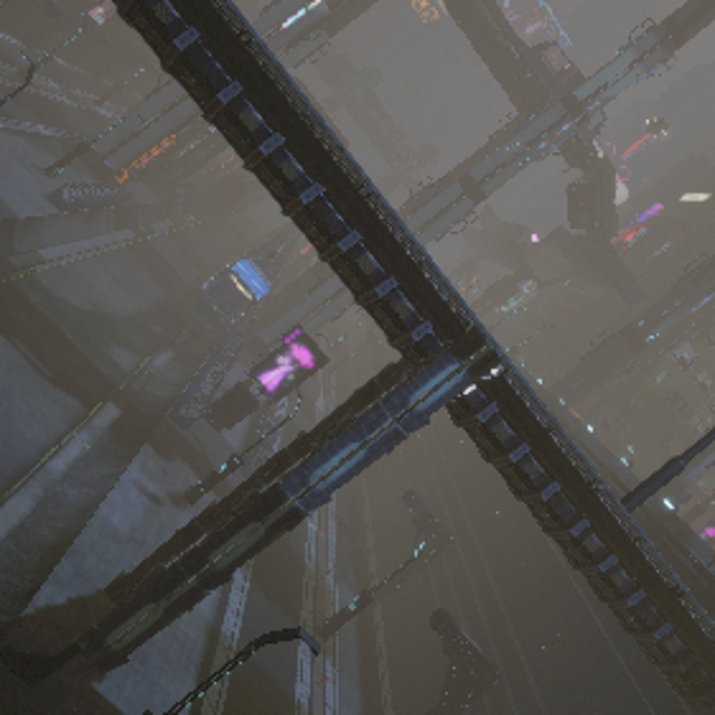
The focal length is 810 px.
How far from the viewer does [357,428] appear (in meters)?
19.9

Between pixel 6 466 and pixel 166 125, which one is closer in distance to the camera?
pixel 6 466

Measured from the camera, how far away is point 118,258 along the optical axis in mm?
50993

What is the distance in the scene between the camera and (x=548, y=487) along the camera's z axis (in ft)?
66.0

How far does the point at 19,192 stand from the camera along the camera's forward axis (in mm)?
40529

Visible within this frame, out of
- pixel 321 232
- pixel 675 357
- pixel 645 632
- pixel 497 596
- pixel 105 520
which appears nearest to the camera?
pixel 321 232

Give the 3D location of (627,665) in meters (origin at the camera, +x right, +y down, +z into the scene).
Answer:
(9.12, 10.30, 26.30)

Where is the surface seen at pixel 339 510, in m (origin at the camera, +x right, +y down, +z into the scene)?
(-0.58, 8.81, 48.57)

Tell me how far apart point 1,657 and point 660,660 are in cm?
1603

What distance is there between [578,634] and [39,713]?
18444 mm

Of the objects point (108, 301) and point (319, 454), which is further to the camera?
point (108, 301)

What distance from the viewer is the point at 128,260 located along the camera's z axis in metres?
52.5

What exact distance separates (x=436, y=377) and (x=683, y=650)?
34.4 feet

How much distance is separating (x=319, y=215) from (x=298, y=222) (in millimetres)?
846

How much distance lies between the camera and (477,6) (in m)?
64.0

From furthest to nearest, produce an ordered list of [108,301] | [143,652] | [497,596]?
[108,301]
[497,596]
[143,652]

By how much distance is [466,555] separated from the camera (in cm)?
4004

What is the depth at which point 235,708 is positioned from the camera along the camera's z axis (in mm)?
24566

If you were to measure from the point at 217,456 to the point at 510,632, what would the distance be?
14825 millimetres

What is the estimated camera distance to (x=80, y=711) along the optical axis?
19459 millimetres

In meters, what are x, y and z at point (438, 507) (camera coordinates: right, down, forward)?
(5.03, 8.62, 47.17)

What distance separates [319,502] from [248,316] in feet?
133

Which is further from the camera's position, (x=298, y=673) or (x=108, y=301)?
(x=108, y=301)
